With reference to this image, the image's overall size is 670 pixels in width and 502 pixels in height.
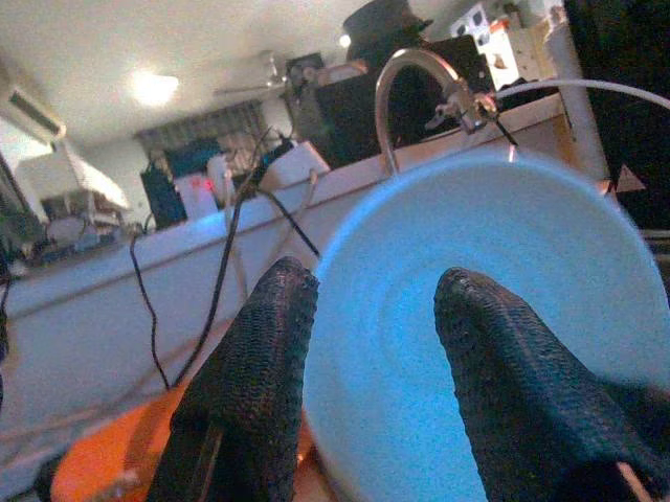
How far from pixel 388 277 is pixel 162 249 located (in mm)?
440

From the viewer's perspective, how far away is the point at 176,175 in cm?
60.4

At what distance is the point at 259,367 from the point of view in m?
0.064

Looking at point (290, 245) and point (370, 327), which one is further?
point (290, 245)

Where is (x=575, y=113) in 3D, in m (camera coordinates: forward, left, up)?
(0.636, -0.363, 0.220)

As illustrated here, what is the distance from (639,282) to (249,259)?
0.489 metres

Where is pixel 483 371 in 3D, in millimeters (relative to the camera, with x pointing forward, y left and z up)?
(72, -25, -20)

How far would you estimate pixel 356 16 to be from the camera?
2.441 ft

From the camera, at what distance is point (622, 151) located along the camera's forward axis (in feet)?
1.932

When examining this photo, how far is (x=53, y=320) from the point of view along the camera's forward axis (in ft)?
1.688

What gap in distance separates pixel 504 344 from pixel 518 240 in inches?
4.57

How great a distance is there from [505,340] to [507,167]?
4.20 inches

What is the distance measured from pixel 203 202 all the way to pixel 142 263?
0.426 feet

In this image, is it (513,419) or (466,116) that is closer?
(513,419)

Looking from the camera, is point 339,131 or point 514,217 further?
point 339,131

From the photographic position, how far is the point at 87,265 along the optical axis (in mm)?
509

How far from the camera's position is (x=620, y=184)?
61.0 centimetres

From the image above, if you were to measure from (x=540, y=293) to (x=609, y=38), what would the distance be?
0.566 metres

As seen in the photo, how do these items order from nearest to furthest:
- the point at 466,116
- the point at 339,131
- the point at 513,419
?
the point at 513,419 → the point at 466,116 → the point at 339,131

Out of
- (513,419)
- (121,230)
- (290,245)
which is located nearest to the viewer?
(513,419)

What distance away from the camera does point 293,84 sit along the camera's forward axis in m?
0.834

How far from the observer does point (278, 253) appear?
59.6cm

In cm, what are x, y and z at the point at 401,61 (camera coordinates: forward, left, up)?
(48.2, -7.3, 22.6)
